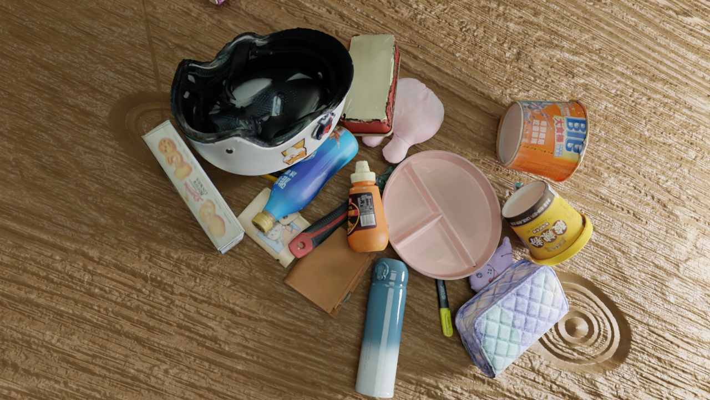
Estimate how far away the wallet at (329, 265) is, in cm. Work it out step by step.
Opposite edges: (345, 229), (298, 292)
Real span parallel to the image plane: about 13.1 cm
Apparent span = sqrt((345 - 298)^2 + (292 - 229)^2) = 79 px
Focal length: about 510 px
Distance = focal length * real span / apparent span = 510 * 13.1 / 79 = 84.6 cm
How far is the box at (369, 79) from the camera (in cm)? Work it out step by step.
Opposite edges: (376, 34), (365, 136)
Real span parallel to the image plane: about 17.3 cm
Apparent span = sqrt((376 - 365)^2 + (136 - 34)^2) = 103 px
Distance = focal length * real span / apparent span = 510 * 17.3 / 103 = 85.7 cm
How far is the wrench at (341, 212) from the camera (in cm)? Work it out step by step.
Opposite edges: (289, 251), (394, 167)
Real span parallel to the image plane: about 22.7 cm
Apparent span = sqrt((394 - 289)^2 + (251 - 167)^2) = 134 px
Distance = focal length * real span / apparent span = 510 * 22.7 / 134 = 86.4 cm
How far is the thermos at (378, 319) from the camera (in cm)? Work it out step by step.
Opposite edges: (391, 258), (373, 396)
Real span parallel to the image plane: about 23.0 cm
Apparent span = sqrt((391 - 373)^2 + (396 - 258)^2) = 139 px
Distance = focal length * real span / apparent span = 510 * 23.0 / 139 = 84.4 cm
